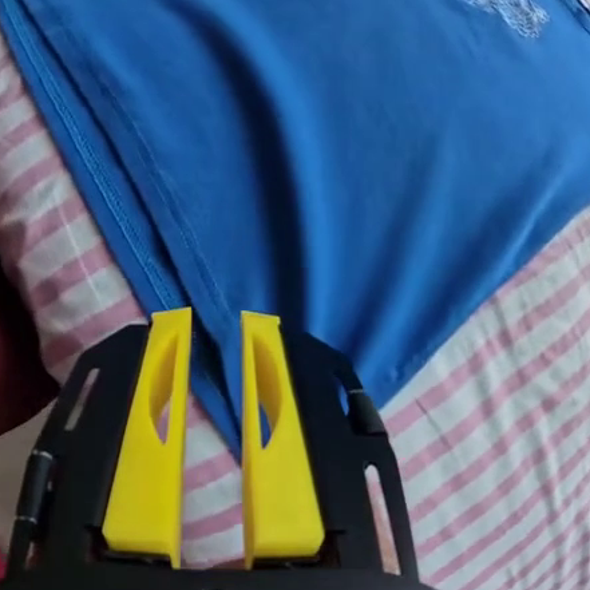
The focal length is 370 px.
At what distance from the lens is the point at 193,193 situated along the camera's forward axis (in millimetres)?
231

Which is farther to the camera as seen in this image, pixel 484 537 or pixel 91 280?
pixel 484 537

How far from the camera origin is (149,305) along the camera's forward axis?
0.21 meters

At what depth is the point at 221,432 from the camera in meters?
0.23

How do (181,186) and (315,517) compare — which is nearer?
(315,517)

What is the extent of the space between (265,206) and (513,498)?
327 mm

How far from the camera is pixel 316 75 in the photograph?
0.26 meters

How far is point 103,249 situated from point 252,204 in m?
0.10

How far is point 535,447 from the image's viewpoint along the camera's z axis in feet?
0.96

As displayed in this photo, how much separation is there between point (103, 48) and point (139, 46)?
28 mm

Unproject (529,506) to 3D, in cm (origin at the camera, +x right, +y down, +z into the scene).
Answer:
(23.1, 18.9, 28.9)

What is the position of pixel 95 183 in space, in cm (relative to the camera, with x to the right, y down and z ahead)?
(-12.6, -7.5, 21.4)

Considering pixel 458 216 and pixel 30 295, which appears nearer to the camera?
pixel 30 295

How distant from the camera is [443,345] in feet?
0.92

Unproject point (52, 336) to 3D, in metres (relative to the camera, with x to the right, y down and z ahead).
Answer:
(-0.164, 0.027, 0.218)

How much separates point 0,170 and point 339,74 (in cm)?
26.5

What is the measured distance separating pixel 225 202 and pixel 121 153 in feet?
0.26

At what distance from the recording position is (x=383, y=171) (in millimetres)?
265

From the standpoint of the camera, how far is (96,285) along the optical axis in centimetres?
21.3

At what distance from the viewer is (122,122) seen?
0.728ft

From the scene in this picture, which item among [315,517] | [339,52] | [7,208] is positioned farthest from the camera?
[339,52]

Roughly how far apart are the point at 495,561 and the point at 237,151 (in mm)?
415

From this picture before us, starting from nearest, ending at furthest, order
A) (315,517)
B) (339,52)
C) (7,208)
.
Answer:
(315,517) < (7,208) < (339,52)
